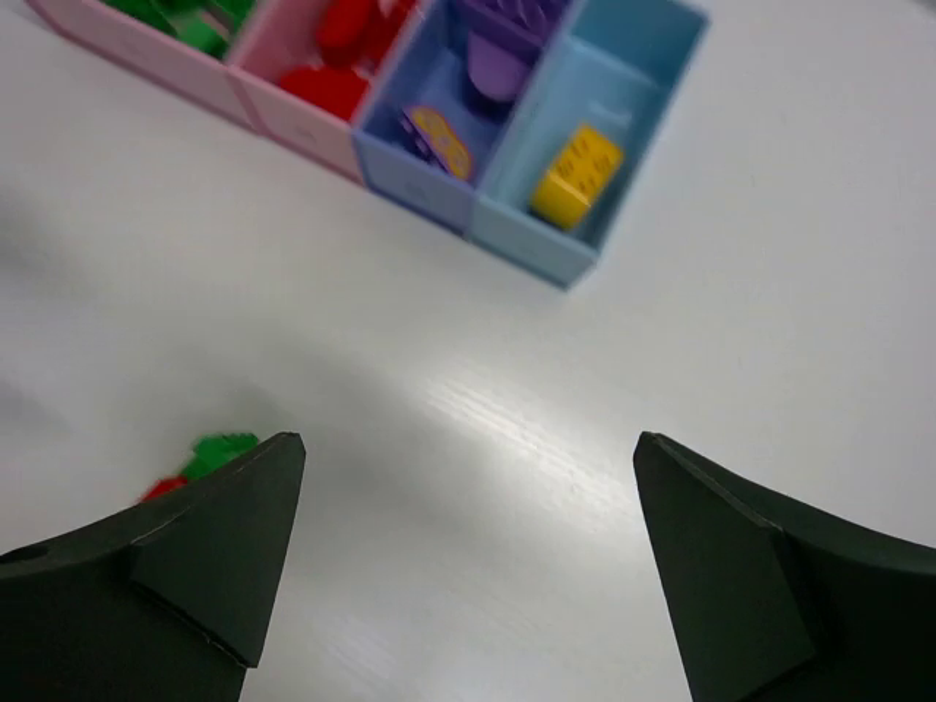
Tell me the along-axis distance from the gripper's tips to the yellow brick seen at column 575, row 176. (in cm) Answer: Around 22.5 cm forward.
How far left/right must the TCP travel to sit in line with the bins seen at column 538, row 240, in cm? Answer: I'd say 3.8 cm to the right.
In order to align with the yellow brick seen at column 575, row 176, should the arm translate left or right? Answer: I'd say right.
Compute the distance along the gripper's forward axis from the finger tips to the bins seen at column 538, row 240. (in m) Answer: Roughly 0.176 m ahead of the tips.
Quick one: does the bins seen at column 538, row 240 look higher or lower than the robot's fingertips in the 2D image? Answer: The bins seen at column 538, row 240 is higher in the 2D image.
